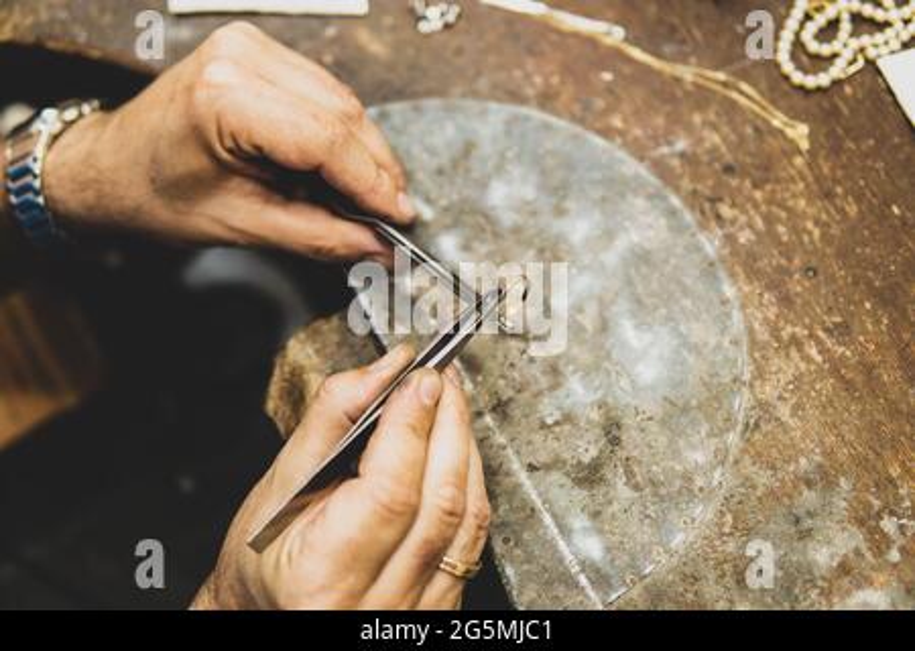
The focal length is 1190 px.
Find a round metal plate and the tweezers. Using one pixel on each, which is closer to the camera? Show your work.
Round metal plate: at (619, 357), depth ≈ 52.4 cm
Tweezers: at (375, 411), depth ≈ 45.9 cm
Depths: 45.9 < 52.4
Answer: tweezers
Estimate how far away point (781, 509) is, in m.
0.498
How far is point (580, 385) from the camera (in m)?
0.521
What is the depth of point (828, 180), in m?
0.552
